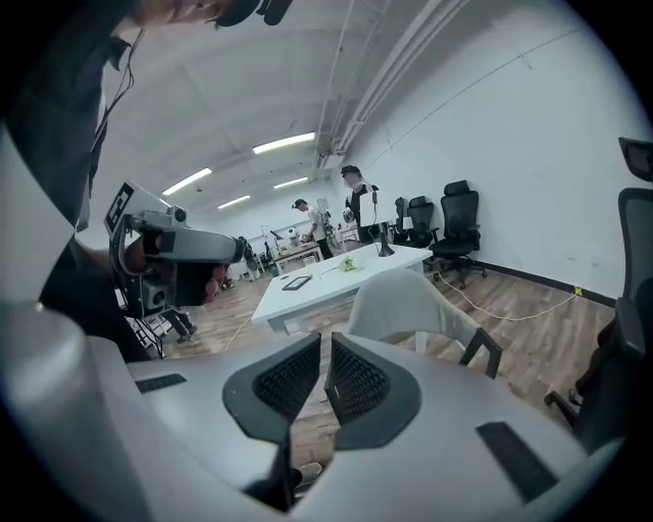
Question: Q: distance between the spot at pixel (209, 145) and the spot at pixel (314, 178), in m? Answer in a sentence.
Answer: A straight line from the spot at pixel (209, 145) to the spot at pixel (314, 178) would be 3.3 meters long.

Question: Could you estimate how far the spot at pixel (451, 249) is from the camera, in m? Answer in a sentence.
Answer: The spot at pixel (451, 249) sits 1.5 meters from the camera.

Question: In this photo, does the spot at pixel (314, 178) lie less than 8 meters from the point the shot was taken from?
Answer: Yes.

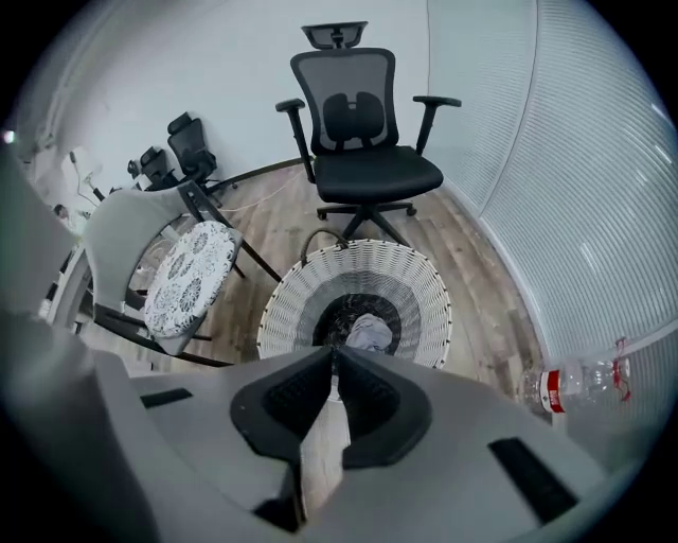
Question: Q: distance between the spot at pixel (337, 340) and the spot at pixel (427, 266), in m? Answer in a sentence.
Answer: A straight line from the spot at pixel (337, 340) to the spot at pixel (427, 266) would be 0.5 meters long.

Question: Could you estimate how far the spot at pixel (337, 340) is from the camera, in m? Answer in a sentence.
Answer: The spot at pixel (337, 340) sits 0.6 meters from the camera.

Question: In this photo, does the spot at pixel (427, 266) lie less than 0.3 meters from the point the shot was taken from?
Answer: No.

